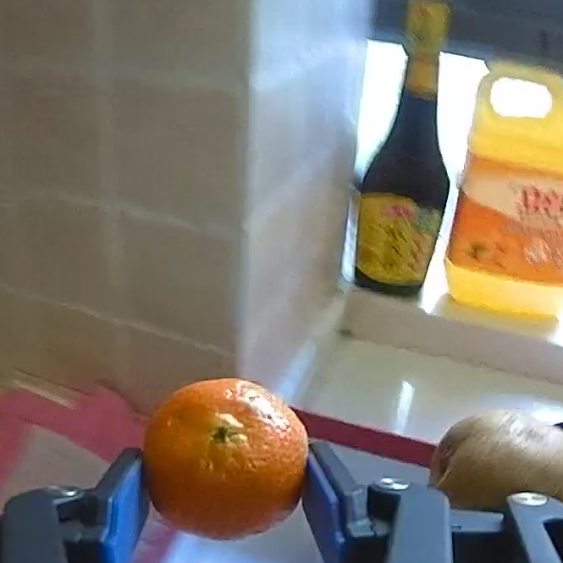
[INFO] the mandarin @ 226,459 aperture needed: 36 millimetres
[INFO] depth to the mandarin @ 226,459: 129 millimetres
